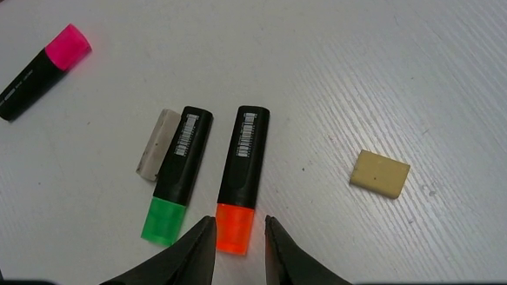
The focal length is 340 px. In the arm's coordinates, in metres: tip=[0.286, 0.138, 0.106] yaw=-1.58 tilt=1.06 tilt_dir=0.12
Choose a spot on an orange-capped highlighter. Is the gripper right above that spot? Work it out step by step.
Orange-capped highlighter: pixel (237, 197)
Spot straight below the gripper: (276, 231)
Gap right in the picture: about -0.024 m
Gap up in the picture: about 0.024 m
Picture right, in the arm's axes = (cos(yaw), sin(yaw)) = (cos(-1.58), sin(-1.58)) = (-0.009, -1.000)
Picture up, in the arm's axes = (-sin(yaw), cos(yaw)) = (1.000, -0.009)
Move = gap right * picture right + gap up * picture up = -0.024 * (-0.009, -1.000) + 0.024 * (1.000, -0.009) = (0.024, 0.024) m
New position = tip + move = (0.286, 0.138) + (0.024, 0.024) = (0.310, 0.162) m
Distance to move = sqrt(0.024^2 + 0.024^2) = 0.034 m
Lined up (within 0.02 m)? 0.034 >= 0.02, so no
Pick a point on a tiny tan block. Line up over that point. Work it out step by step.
Tiny tan block: pixel (378, 174)
Spot straight below the gripper: (276, 231)
Gap right in the picture: about 0.069 m
Gap up in the picture: about 0.037 m
Picture right, in the arm's axes = (cos(yaw), sin(yaw)) = (cos(-1.58), sin(-1.58)) = (-0.009, -1.000)
Picture up, in the arm's axes = (-sin(yaw), cos(yaw)) = (1.000, -0.009)
Move = gap right * picture right + gap up * picture up = 0.069 * (-0.009, -1.000) + 0.037 * (1.000, -0.009) = (0.036, -0.069) m
New position = tip + move = (0.286, 0.138) + (0.036, -0.069) = (0.322, 0.069) m
Distance to move = sqrt(0.036^2 + (-0.069)^2) = 0.078 m
Lined up before the move (within 0.02 m)? 0.078 >= 0.02, so no
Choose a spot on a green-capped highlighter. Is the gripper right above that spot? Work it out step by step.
Green-capped highlighter: pixel (179, 169)
Spot straight below the gripper: (276, 231)
Gap right in the picture: about -0.069 m
Gap up in the picture: about 0.045 m
Picture right, in the arm's axes = (cos(yaw), sin(yaw)) = (cos(-1.58), sin(-1.58)) = (-0.009, -1.000)
Picture up, in the arm's axes = (-sin(yaw), cos(yaw)) = (1.000, -0.009)
Move = gap right * picture right + gap up * picture up = -0.069 * (-0.009, -1.000) + 0.045 * (1.000, -0.009) = (0.046, 0.069) m
New position = tip + move = (0.286, 0.138) + (0.046, 0.069) = (0.332, 0.207) m
Distance to move = sqrt(0.046^2 + 0.069^2) = 0.083 m
Lined up (within 0.02 m)? 0.083 >= 0.02, so no
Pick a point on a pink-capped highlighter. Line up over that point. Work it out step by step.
Pink-capped highlighter: pixel (67, 49)
Spot straight below the gripper: (276, 231)
Gap right in the picture: about -0.179 m
Gap up in the picture: about 0.155 m
Picture right, in the arm's axes = (cos(yaw), sin(yaw)) = (cos(-1.58), sin(-1.58)) = (-0.009, -1.000)
Picture up, in the arm's axes = (-sin(yaw), cos(yaw)) = (1.000, -0.009)
Move = gap right * picture right + gap up * picture up = -0.179 * (-0.009, -1.000) + 0.155 * (1.000, -0.009) = (0.157, 0.178) m
New position = tip + move = (0.286, 0.138) + (0.157, 0.178) = (0.443, 0.316) m
Distance to move = sqrt(0.157^2 + 0.178^2) = 0.237 m
Lined up before the move (within 0.02 m)? 0.237 >= 0.02, so no
